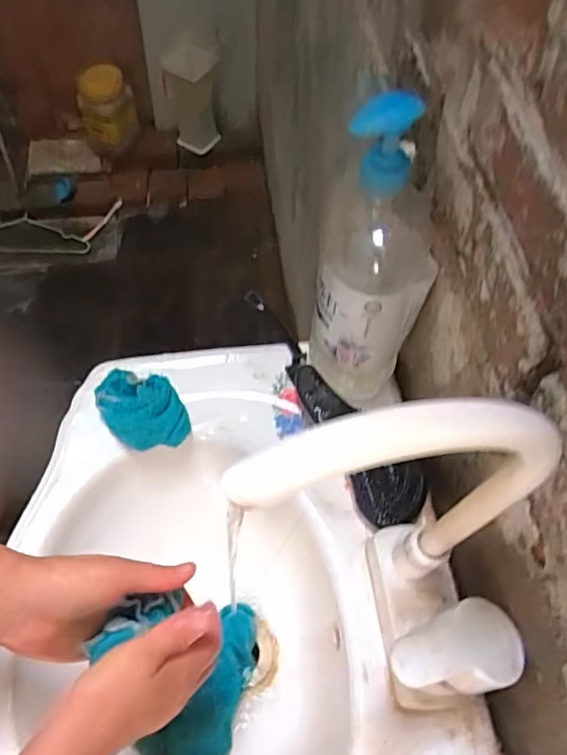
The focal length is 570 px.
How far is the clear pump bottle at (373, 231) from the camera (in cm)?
47.0
